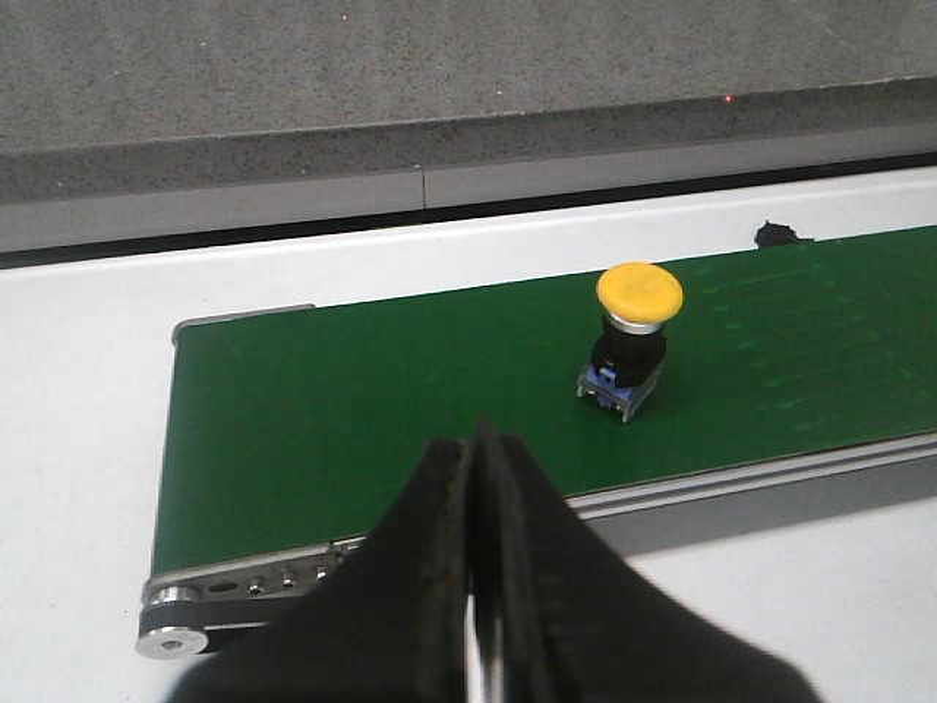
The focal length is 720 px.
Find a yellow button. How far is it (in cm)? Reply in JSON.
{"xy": [641, 293], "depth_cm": 30.8}
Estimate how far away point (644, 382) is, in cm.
34.7
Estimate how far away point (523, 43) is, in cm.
60.4
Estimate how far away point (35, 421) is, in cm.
44.2
